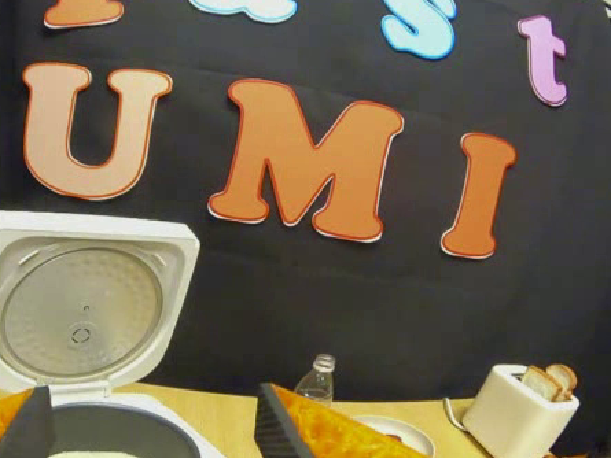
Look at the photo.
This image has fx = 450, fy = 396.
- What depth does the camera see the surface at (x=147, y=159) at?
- 32.3 inches
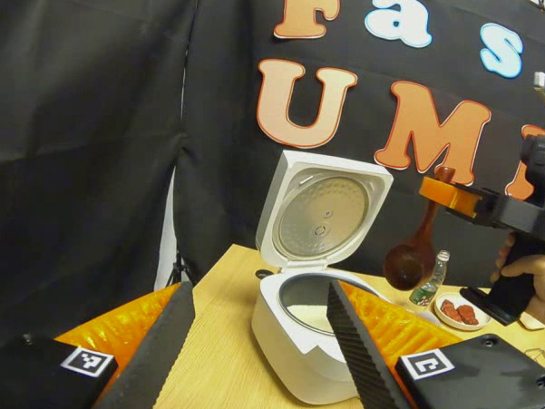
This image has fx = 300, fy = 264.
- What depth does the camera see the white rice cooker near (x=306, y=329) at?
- 16.1 inches
